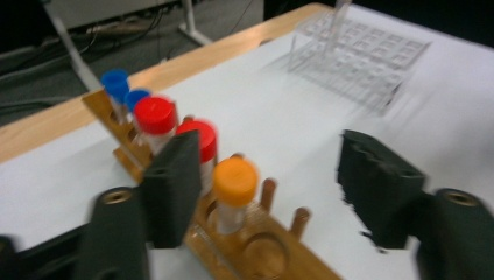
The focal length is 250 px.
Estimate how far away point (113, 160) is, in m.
0.276
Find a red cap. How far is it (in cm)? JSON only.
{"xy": [155, 117], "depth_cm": 12.9}
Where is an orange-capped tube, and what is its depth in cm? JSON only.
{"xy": [235, 177], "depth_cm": 11.1}
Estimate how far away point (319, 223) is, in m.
0.230
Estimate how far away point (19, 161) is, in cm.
27.3
